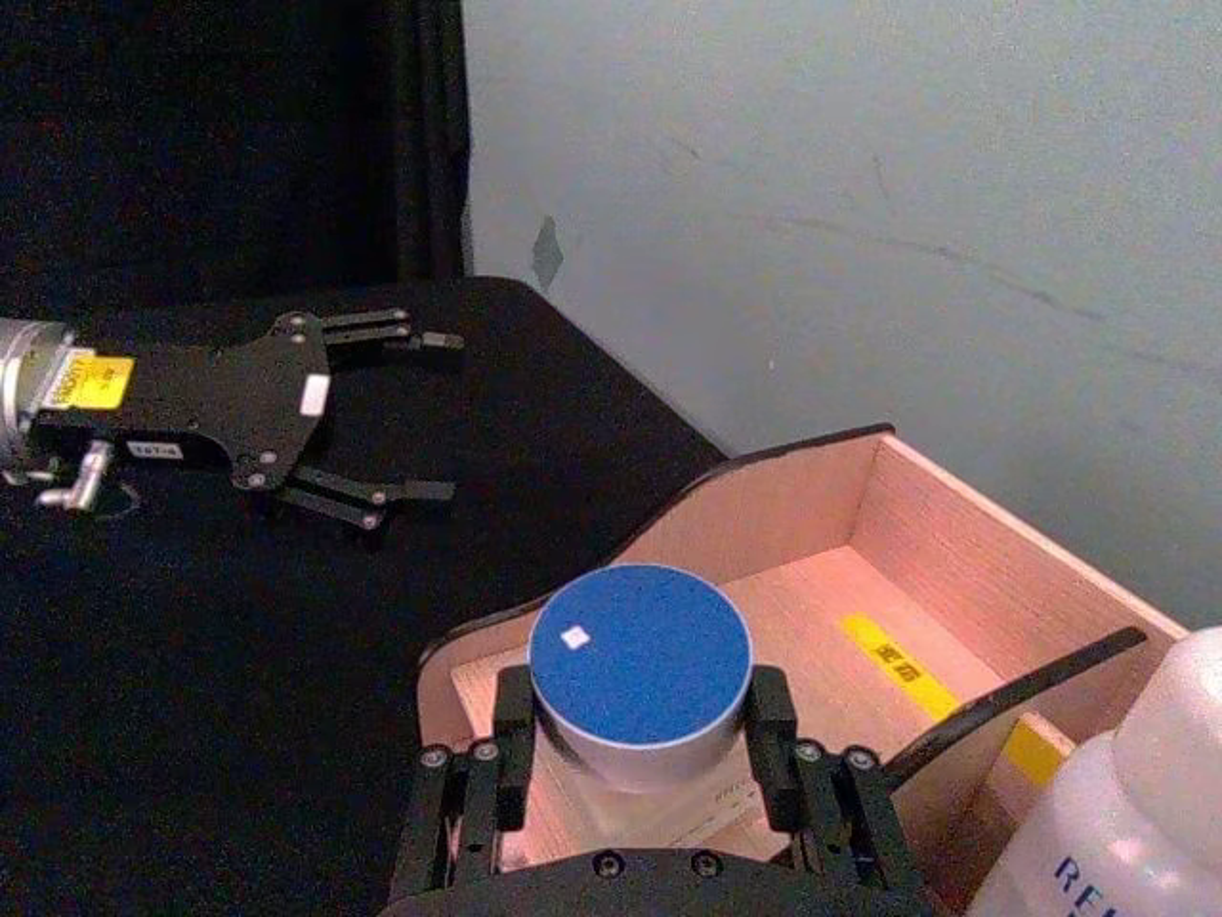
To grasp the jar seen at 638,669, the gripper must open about 4.7 cm.
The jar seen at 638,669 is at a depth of 15.1 cm.
